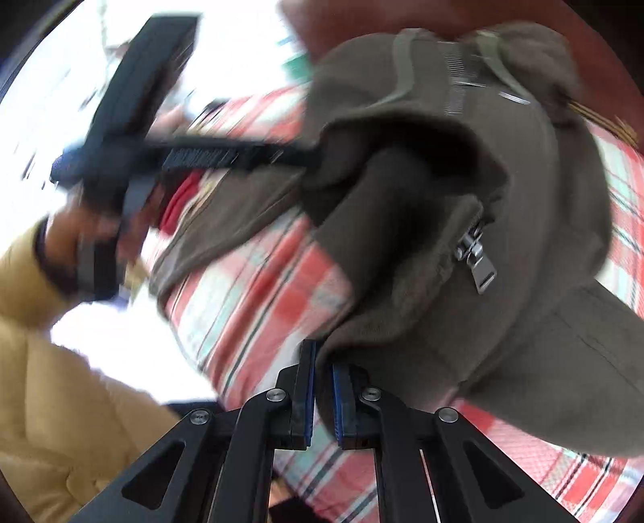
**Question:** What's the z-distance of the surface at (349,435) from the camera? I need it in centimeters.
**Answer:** 6.3

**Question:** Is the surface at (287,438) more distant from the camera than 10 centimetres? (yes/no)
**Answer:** No.

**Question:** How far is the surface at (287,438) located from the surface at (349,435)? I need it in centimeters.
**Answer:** 2.0

